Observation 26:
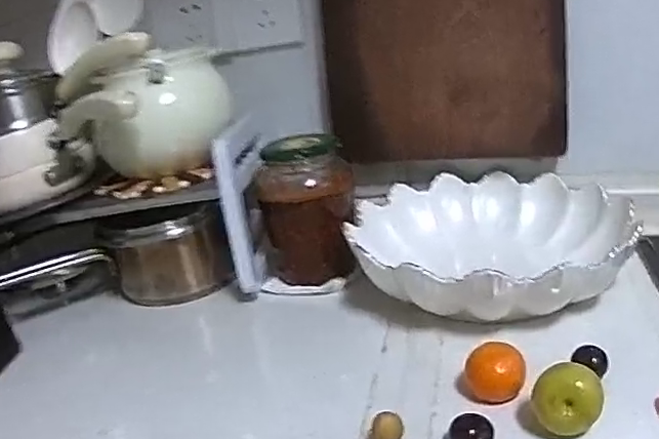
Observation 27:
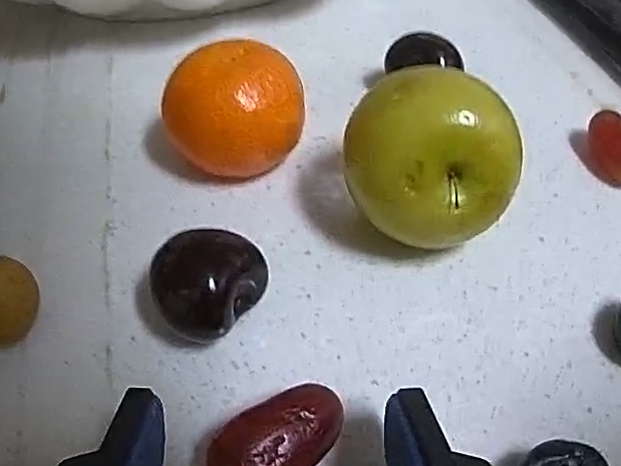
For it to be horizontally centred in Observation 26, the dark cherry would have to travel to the left.
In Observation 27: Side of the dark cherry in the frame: left.
